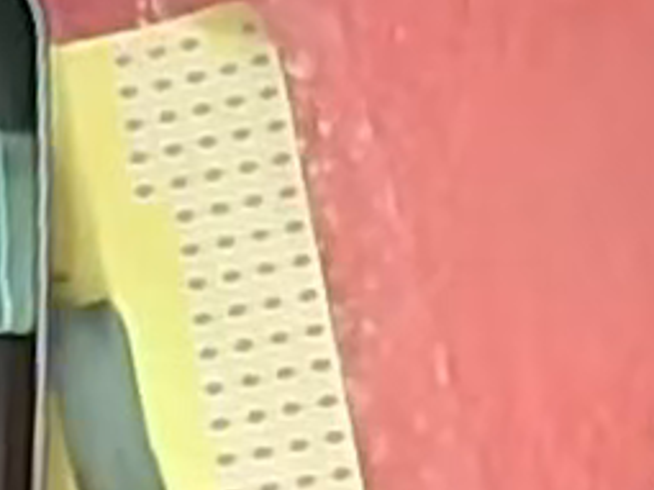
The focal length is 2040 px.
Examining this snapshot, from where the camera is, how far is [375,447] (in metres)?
0.388

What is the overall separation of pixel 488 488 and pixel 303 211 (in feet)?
0.208

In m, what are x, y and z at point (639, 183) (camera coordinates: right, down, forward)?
(0.063, -0.012, 0.410)

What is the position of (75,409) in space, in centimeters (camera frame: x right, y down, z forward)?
(-4.6, 3.0, 37.6)

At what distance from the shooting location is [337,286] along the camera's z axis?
15.77 inches

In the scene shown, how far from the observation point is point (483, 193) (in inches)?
16.09

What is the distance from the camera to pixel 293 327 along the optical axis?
0.391m

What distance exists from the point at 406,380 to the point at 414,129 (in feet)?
0.174

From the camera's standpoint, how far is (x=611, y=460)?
1.280 feet

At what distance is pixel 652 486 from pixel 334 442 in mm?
60

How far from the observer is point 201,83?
406 millimetres

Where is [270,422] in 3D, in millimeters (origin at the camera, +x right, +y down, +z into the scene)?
(-11, 33, 387)

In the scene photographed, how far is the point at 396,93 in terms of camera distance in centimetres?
41.5

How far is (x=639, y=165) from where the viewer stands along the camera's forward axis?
0.411 metres

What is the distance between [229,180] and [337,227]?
23 mm

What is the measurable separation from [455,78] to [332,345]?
0.065 m

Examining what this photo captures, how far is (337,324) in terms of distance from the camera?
0.399 metres
